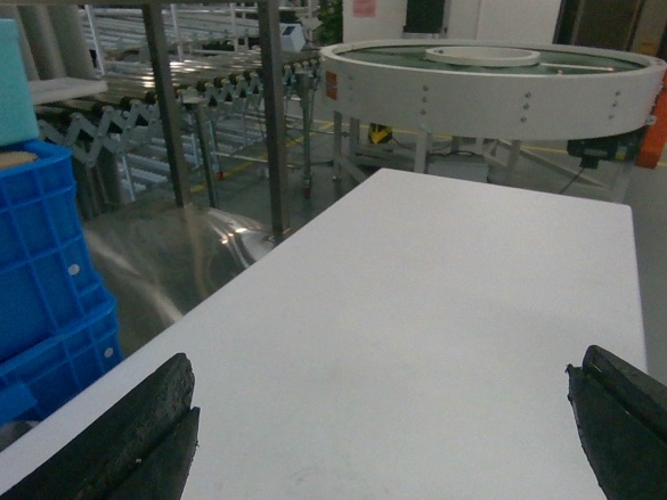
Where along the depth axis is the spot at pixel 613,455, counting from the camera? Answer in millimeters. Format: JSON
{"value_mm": 88}

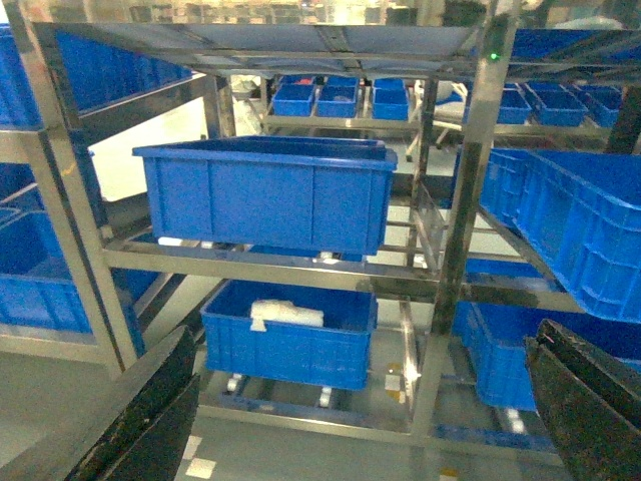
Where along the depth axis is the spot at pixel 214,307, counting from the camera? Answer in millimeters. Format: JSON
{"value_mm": 1045}

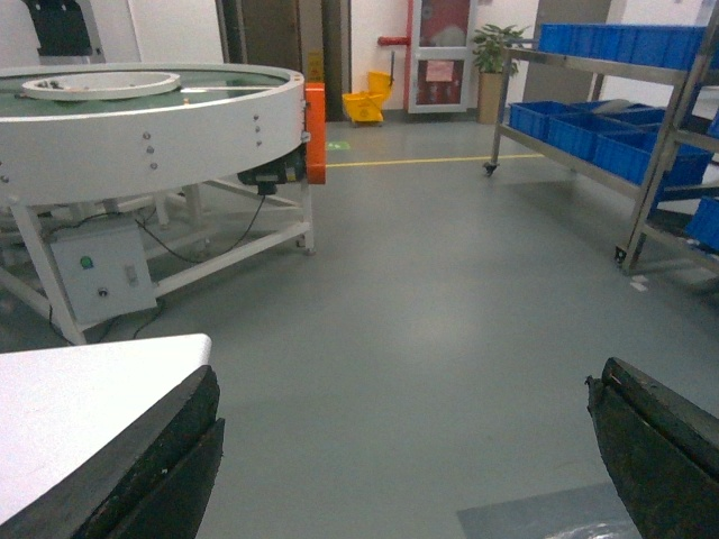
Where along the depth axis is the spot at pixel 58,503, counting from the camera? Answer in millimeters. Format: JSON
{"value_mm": 64}

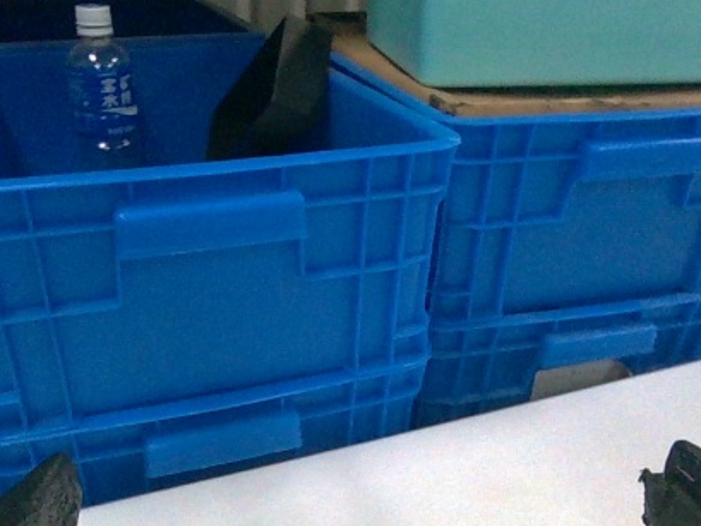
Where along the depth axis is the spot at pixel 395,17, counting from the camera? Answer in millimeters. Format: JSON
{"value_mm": 626}

